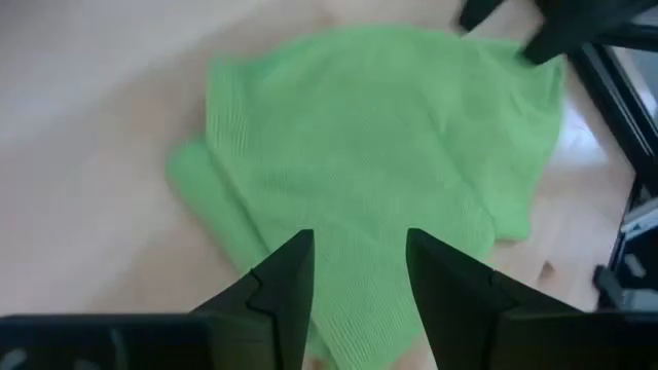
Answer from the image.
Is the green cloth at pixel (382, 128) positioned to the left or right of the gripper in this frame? right
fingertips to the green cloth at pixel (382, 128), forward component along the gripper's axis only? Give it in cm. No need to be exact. 14
